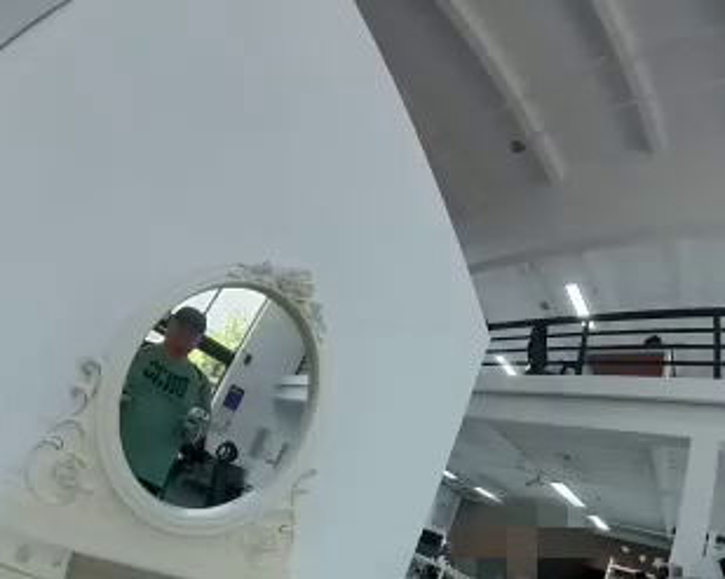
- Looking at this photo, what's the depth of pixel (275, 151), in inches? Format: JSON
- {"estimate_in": 40.2}
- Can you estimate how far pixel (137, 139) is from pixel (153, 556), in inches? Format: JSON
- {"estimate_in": 37.3}
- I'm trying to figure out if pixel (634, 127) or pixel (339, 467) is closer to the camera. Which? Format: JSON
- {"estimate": "pixel (339, 467)"}
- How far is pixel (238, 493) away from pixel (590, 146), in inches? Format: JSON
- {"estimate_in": 202.9}
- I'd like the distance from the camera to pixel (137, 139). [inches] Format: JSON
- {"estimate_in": 31.7}
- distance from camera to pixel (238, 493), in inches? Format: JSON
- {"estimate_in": 30.8}
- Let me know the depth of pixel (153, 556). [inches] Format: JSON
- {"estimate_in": 23.1}
